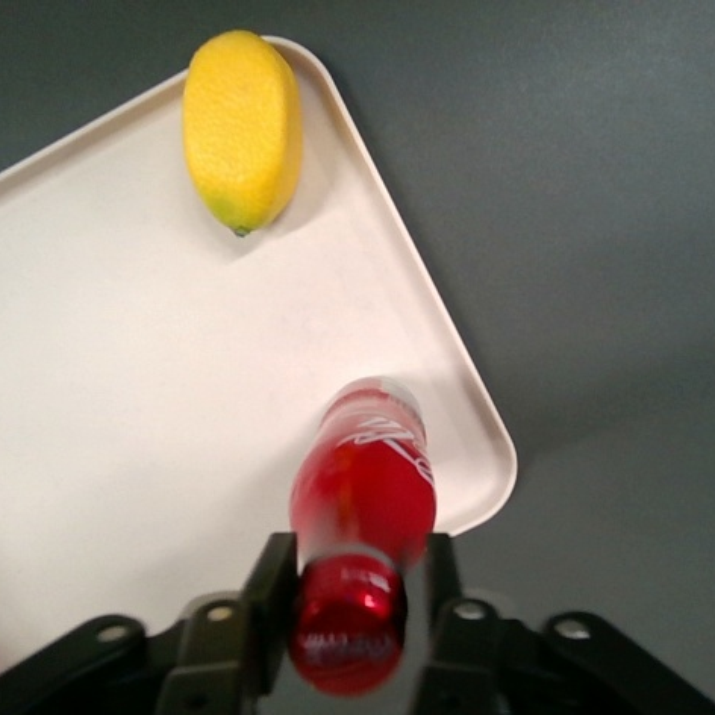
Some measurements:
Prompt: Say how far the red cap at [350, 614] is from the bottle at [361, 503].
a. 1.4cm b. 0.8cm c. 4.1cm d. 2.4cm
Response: c

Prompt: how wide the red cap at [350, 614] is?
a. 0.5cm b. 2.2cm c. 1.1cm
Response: b

